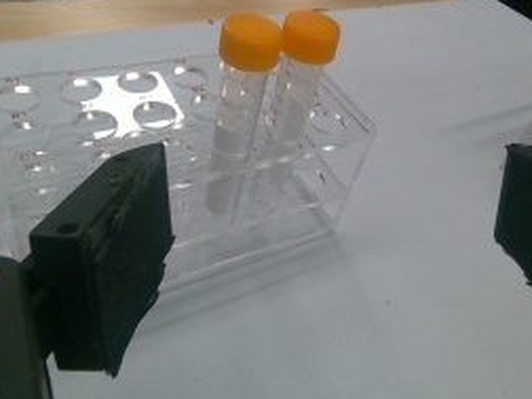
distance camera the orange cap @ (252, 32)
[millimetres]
150 millimetres from the camera.
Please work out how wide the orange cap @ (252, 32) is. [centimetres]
1.9 centimetres wide.
